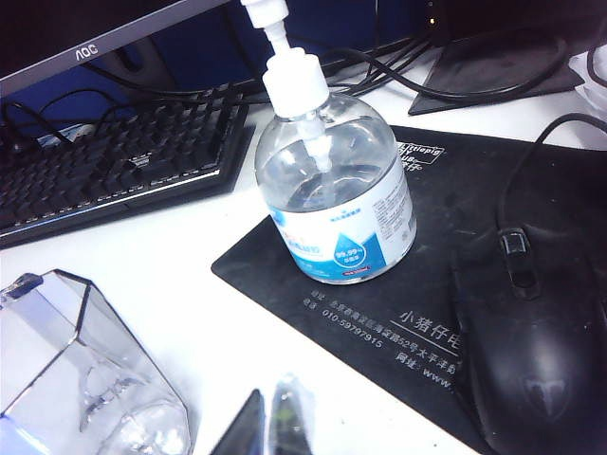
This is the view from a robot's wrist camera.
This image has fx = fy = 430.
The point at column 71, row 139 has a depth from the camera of 0.602 metres.
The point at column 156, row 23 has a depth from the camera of 0.411 metres.
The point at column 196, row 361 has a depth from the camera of 0.267 metres.
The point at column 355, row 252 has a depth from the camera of 0.246 metres.
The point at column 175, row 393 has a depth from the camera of 0.231 metres.
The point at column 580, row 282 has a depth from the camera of 0.181 metres.
